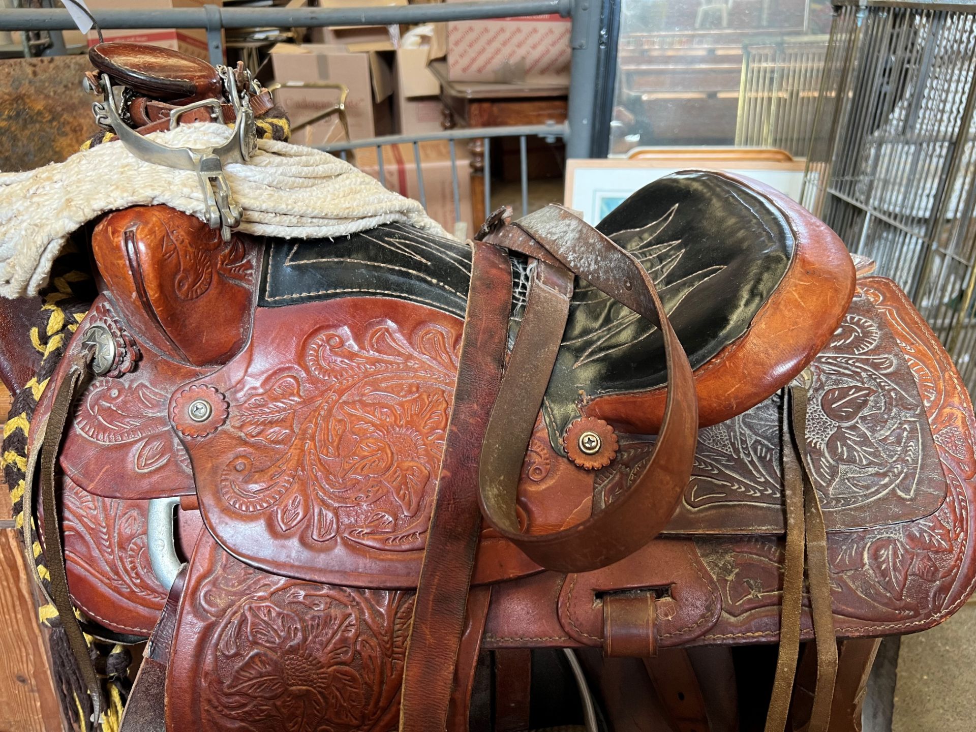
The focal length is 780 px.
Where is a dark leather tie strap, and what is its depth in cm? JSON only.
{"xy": [533, 385], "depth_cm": 60.8}
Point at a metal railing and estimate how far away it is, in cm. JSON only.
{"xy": [452, 140], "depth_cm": 139.9}
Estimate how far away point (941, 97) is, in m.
0.950
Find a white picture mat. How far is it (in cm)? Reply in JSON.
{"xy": [637, 174], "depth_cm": 128.6}
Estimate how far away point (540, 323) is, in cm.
62.6
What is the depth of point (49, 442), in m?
0.604
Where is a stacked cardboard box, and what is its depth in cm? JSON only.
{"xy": [342, 71], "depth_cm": 172.0}
